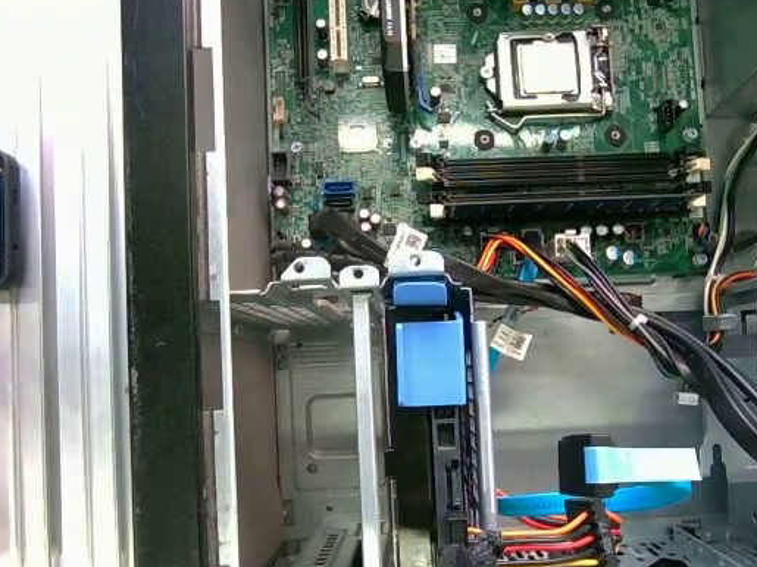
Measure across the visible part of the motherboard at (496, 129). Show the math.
Actual span ≈ 24.2 cm
Edges: (272, 129), (700, 129)
Span in the image = 700 − 272 = 428 px
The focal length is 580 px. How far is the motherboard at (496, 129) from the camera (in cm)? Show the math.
Depth = focal length × actual span / span in the image = 580 × 24.2 / 428 = 32.8 cm
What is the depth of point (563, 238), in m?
0.302
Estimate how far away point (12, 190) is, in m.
0.323
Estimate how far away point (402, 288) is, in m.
0.175
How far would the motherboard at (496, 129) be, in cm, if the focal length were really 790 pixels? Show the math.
Depth = focal length × actual span / span in the image = 790 × 24.2 / 428 = 44.7 cm
